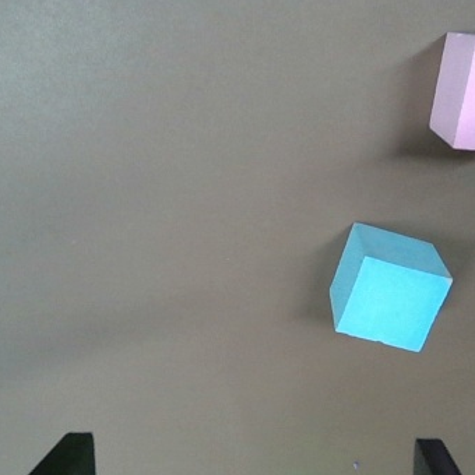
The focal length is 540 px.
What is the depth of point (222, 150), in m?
0.37
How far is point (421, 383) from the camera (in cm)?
45.6
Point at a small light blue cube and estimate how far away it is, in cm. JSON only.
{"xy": [391, 281], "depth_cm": 34.8}
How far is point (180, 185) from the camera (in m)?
0.38
